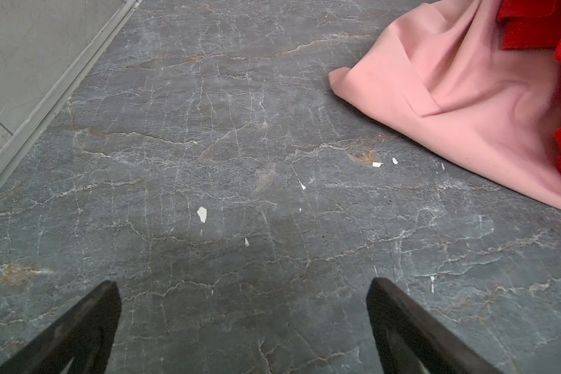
Would the part of the salmon-pink garment at pixel (x=474, y=99) be in the half of this photo touching the neighbouring image if the neighbour went on the right?
yes

If the gripper is at the image centre, which way, right or left, must it move in the image to reach the salmon-pink garment at pixel (x=474, y=99)?
right

